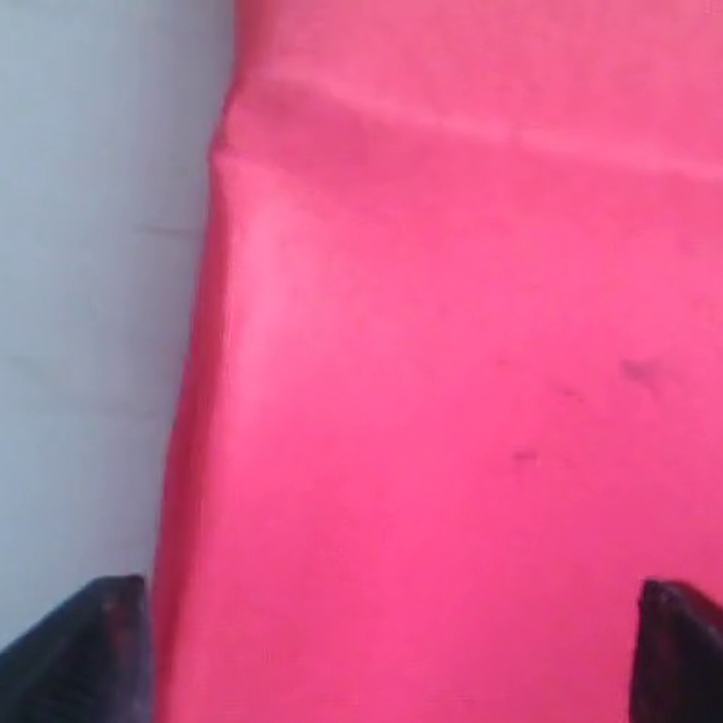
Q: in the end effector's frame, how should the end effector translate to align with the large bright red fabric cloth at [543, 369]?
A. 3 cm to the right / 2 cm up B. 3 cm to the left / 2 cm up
A.

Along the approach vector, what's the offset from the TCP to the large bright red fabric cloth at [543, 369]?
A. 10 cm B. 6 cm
B.

